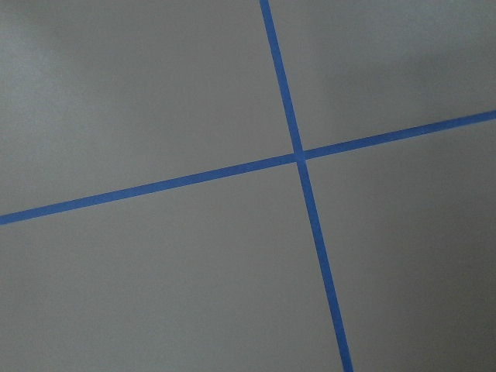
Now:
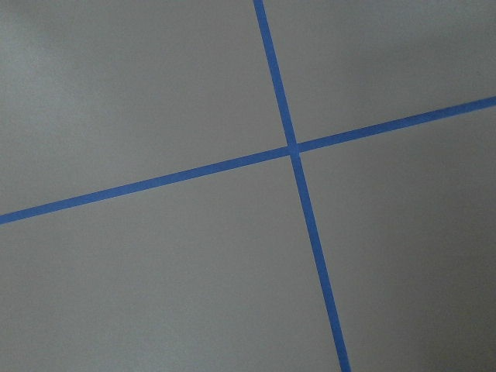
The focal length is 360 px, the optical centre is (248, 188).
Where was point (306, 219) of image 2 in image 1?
[311, 225]
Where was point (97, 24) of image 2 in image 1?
[108, 29]
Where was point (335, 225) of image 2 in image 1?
[339, 232]
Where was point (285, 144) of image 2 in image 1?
[292, 151]
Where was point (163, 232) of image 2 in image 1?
[168, 236]
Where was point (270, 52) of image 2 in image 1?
[278, 62]
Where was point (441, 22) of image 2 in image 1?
[440, 39]
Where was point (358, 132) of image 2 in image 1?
[362, 141]
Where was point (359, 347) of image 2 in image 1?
[363, 355]
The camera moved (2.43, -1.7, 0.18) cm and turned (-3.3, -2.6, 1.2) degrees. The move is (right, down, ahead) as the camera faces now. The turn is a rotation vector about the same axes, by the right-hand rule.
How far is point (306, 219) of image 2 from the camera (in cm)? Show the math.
In image 1: (311, 225)
Lens distortion: small
With the camera's turn undone = (311, 225) rotated by (3.3, 2.6, -1.2) degrees = (328, 203)
Parallax in x = 328 − 306 = 22 px
Pixels from centre = 328 − 248 = 80 px
Depth = (focal length × move right − pixels from centre × move ahead) ÷ parallax = (360 × 2.43 − 80 × 0.18) ÷ 22 = (874.8 − 14.4) ÷ 22 = 860.4 ÷ 22 = 39.1 cm
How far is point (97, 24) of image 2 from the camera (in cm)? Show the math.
In image 1: (108, 29)
Lens distortion: small
With the camera's turn undone = (108, 29) rotated by (3.3, 2.6, -1.2) degrees = (119, 9)
Parallax in x = 119 − 97 = 22 px
Pixels from centre = 119 − 248 = -129 px
Depth = (focal length × move right − pixels from centre × move ahead) ÷ parallax = (360 × 2.43 − (-129) × 0.18) ÷ 22 = (874.8 − (-23.22)) ÷ 22 = 898.02 ÷ 22 = 40.8 cm
